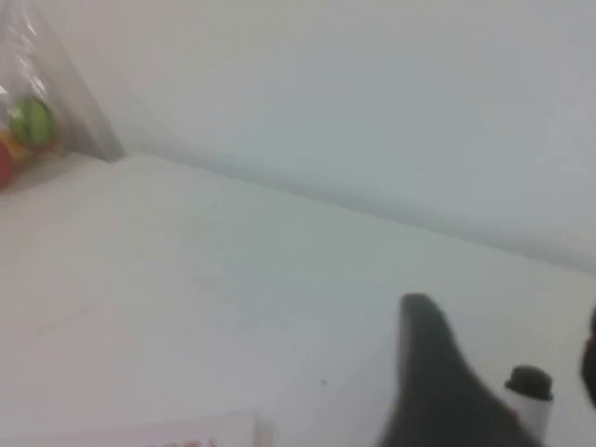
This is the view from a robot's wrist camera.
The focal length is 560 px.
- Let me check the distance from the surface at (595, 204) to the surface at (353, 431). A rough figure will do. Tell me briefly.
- My estimate is 0.27 metres.
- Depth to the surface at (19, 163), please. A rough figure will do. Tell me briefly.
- I'd estimate 0.99 metres.
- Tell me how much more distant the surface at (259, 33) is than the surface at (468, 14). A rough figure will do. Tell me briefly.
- Around 0.16 metres, I think.
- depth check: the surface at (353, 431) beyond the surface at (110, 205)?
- no
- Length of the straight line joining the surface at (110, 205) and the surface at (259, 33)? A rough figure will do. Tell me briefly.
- Straight line: 0.35 metres.
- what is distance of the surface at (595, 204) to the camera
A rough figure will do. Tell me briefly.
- Maybe 0.46 metres.
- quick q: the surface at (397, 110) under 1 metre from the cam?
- yes
